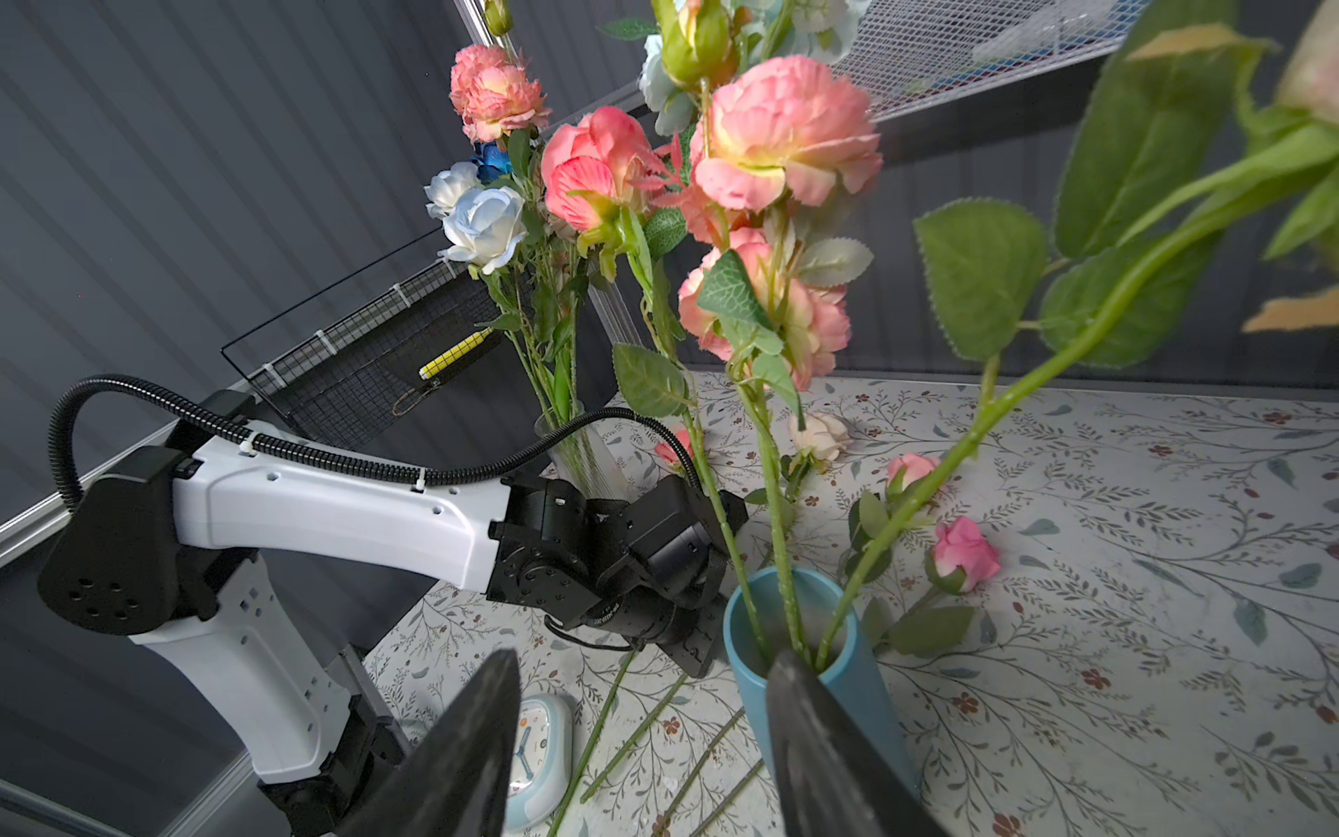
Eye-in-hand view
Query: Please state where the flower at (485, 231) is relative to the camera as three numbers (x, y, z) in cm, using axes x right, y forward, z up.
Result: (-13.4, 39.5, 13.9)
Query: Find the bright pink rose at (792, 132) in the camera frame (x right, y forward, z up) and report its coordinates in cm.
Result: (5.1, 16.2, 8.9)
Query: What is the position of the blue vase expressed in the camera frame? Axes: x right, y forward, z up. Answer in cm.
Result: (10.3, 23.1, -12.7)
